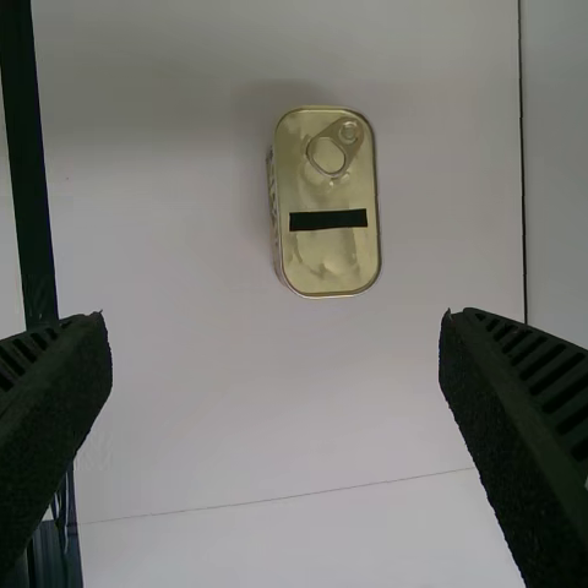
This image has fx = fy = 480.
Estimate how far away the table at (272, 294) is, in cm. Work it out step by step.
Physical size ≈ 29.6 cm
Edge pixels: (59, 294), (522, 294)
Size in the image = 522 − 59 = 463 px
Distance = focal length × physical size / size in the image = 480 × 29.6 / 463 = 30.7 cm
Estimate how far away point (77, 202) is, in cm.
27.6
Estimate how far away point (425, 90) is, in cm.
30.9
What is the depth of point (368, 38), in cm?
30.0
